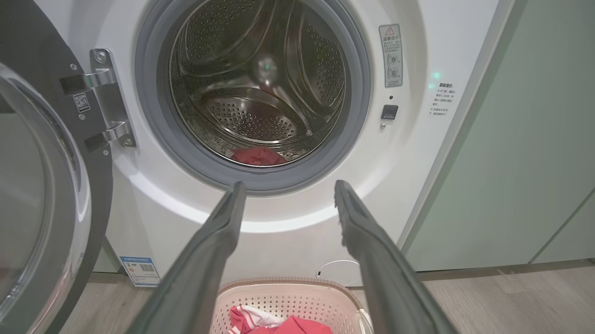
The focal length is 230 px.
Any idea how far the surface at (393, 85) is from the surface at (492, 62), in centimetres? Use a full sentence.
A string stretched from the surface at (393, 85) to the surface at (492, 62) would measure 14.1 centimetres.
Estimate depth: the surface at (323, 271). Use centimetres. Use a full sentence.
The range from the camera to the surface at (323, 271) is 54.1 centimetres.
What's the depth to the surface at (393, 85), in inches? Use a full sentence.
In camera coordinates, the surface at (393, 85) has a depth of 13.2 inches.
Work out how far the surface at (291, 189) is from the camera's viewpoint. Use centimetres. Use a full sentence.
The surface at (291, 189) lies at roughly 43.4 centimetres from the camera.
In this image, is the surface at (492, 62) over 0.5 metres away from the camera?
no
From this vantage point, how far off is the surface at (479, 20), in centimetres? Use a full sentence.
The z-distance from the camera to the surface at (479, 20) is 28.0 centimetres.
